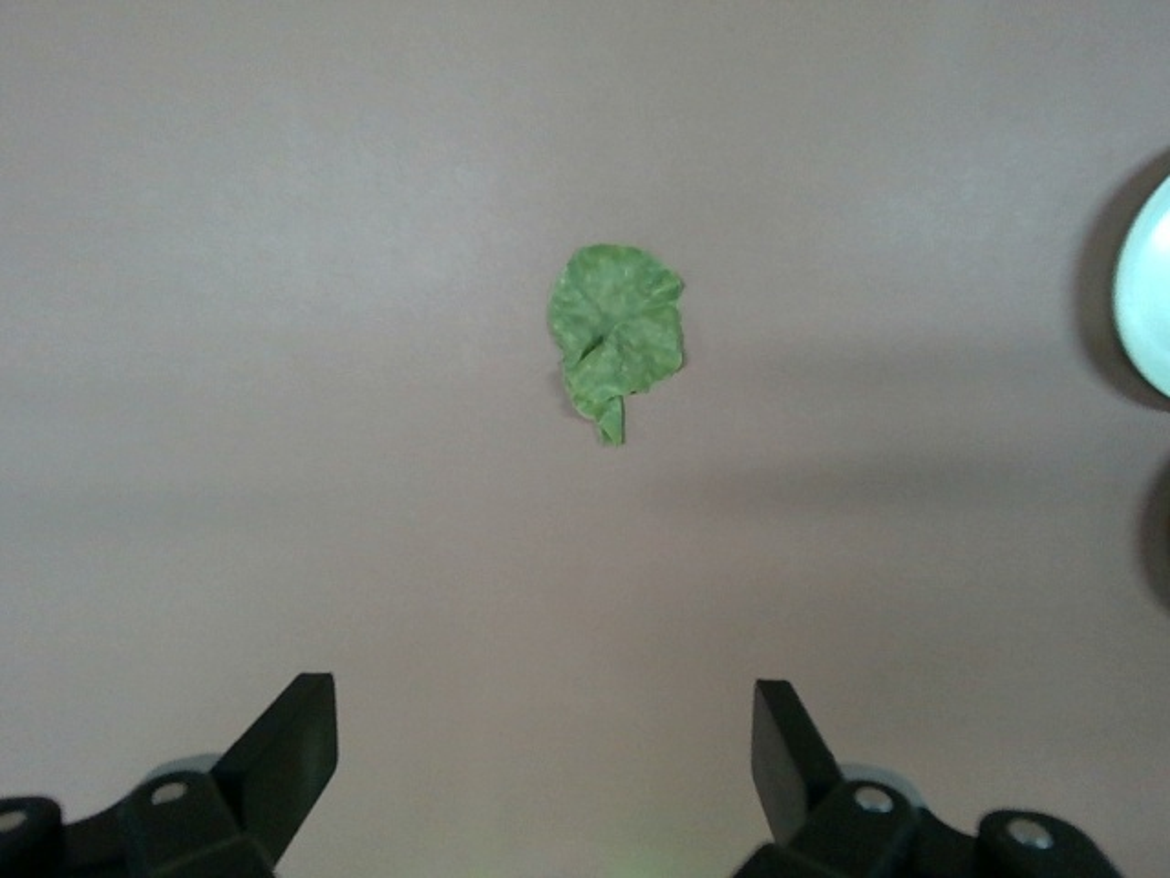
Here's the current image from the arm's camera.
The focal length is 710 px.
Does the dark green lettuce at 618,344 measure less than 3 inches from side to side?
(A) Yes
(B) No
Answer: (B)
